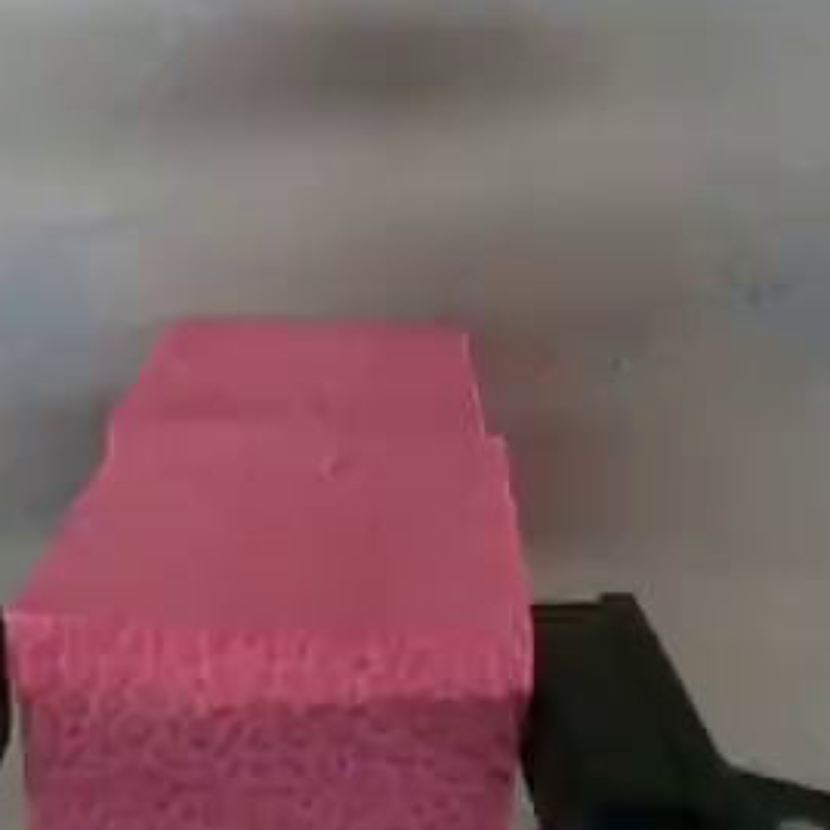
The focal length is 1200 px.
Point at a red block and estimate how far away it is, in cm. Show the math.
Position in the image: (202, 782)
Endpoints: (10, 651), (529, 651)
Size in the image = 529 - 10 = 519 px
True size: about 5.5 cm
Distance = focal length * true size / size in the image = 1200 * 5.5 / 519 = 12.7 cm
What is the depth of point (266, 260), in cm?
24.8
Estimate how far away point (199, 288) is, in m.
0.250
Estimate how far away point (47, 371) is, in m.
0.255
